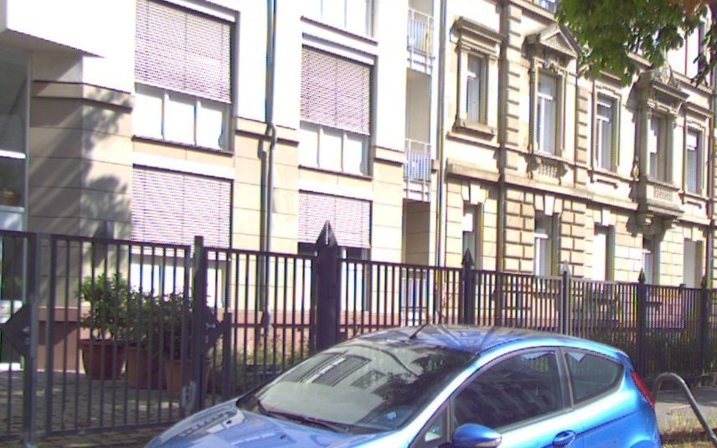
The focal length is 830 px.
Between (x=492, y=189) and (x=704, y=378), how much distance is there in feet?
24.2

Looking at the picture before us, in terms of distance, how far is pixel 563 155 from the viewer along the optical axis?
2372cm

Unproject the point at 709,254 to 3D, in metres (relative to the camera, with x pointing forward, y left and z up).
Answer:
(30.34, -12.86, -1.08)

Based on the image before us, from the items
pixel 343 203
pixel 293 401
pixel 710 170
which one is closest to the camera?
pixel 293 401

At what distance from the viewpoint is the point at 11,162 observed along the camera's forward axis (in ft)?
54.4

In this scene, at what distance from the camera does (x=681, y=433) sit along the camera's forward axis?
8.88 meters

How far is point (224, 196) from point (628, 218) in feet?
49.6

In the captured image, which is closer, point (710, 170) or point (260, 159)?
point (260, 159)

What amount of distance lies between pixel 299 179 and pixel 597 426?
42.1 feet

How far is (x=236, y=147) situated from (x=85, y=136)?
10.1 feet

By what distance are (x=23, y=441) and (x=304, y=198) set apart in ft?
34.5

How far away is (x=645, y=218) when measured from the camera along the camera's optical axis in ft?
87.9

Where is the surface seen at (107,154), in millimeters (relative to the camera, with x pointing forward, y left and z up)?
(14595, 4329, 1139)

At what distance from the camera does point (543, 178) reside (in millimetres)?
22844

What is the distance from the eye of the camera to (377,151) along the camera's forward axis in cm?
1897

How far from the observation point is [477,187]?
21.4 metres

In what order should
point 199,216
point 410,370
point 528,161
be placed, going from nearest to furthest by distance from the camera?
point 410,370
point 199,216
point 528,161

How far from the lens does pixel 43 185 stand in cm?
1418

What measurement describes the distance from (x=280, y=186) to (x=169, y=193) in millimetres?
2538

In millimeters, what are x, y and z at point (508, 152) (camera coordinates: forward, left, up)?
(22124, -3925, 1779)

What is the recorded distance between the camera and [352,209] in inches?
727

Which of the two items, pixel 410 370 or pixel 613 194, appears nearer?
pixel 410 370

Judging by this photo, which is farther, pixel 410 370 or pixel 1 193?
pixel 1 193
